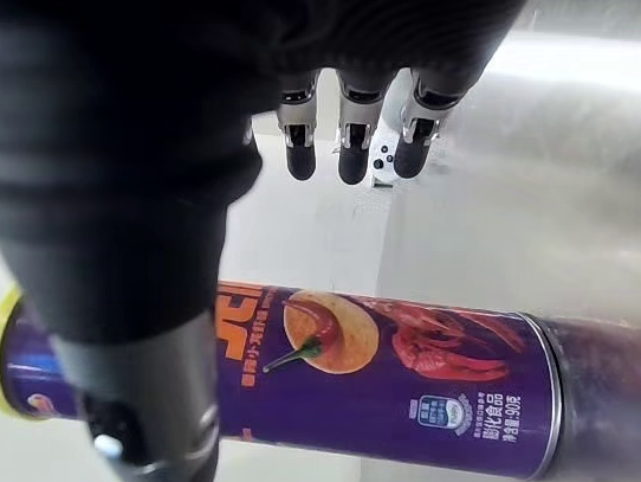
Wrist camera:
[request] Tell me the distance between the camera and the spot at pixel (616, 469). Answer in m.
[reply] Around 0.141 m.
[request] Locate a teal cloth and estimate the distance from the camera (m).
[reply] Teal cloth not found.
[request] what is distance between the spot at pixel (528, 443) and the purple chips can at (387, 355)
Answer in m.
[reply] Around 0.064 m.
[request] So how far away from us is the spot at pixel (582, 198) in this picture, in m?
[reply] Around 0.218 m.
